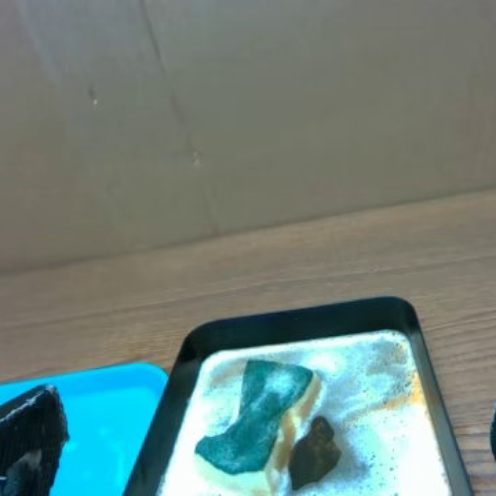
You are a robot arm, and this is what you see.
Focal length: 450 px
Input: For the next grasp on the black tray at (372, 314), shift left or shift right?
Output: Right
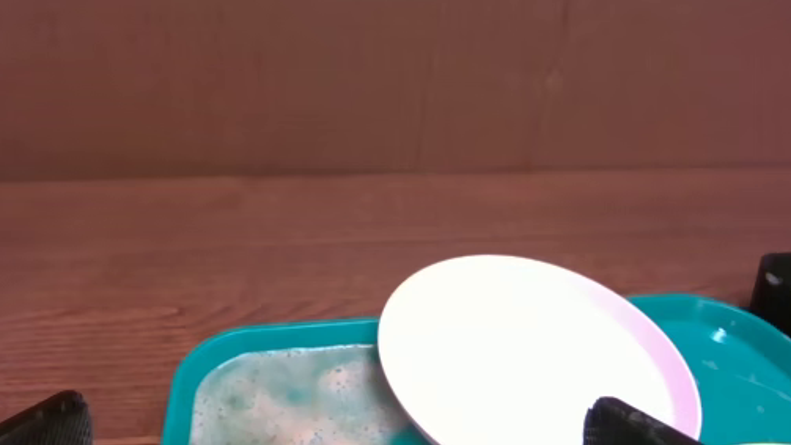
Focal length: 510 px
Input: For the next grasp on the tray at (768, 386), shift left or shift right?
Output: Right
